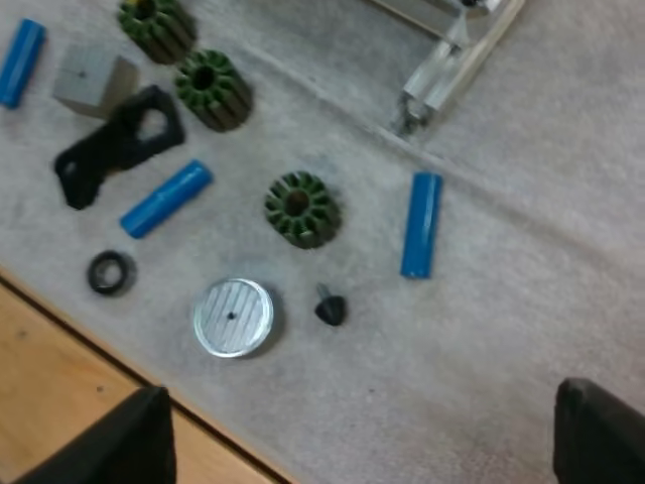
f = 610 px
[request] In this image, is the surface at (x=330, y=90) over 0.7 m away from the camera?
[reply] no
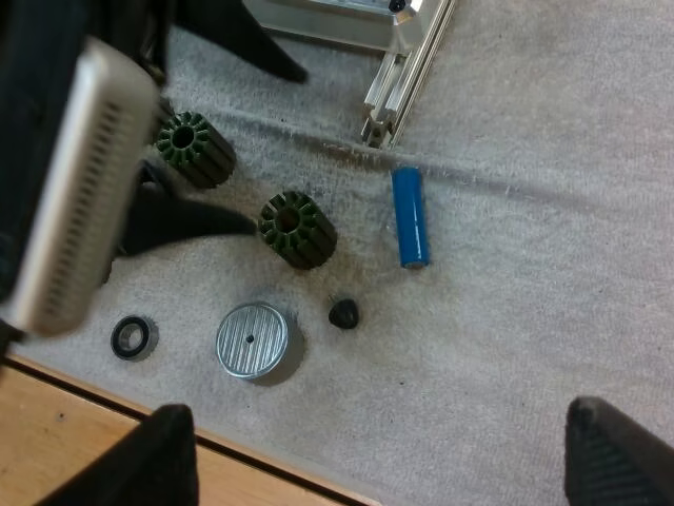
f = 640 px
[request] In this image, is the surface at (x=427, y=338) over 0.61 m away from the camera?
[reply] no
